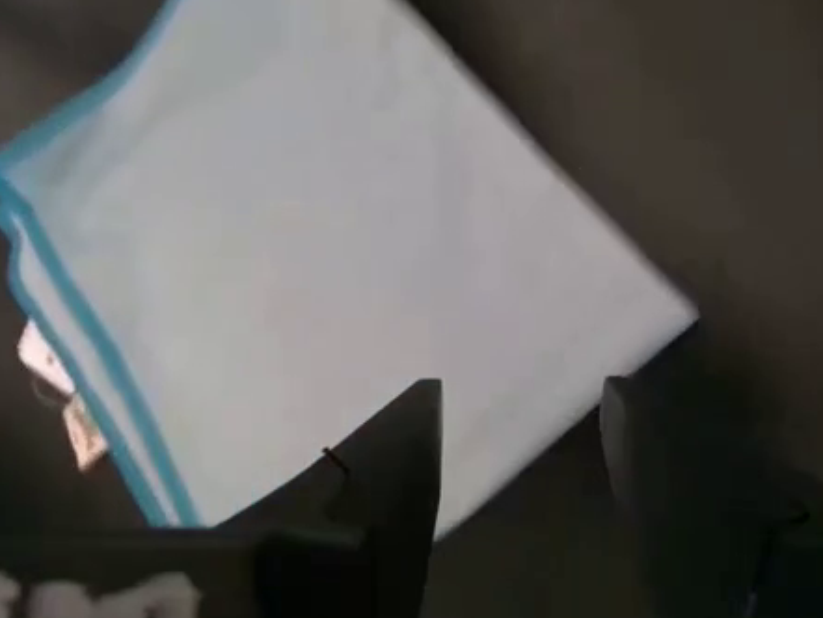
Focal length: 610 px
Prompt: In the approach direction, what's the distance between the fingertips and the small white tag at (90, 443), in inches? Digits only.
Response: 4.0

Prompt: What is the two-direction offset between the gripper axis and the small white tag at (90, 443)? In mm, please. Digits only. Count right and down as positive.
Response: (-156, 79)

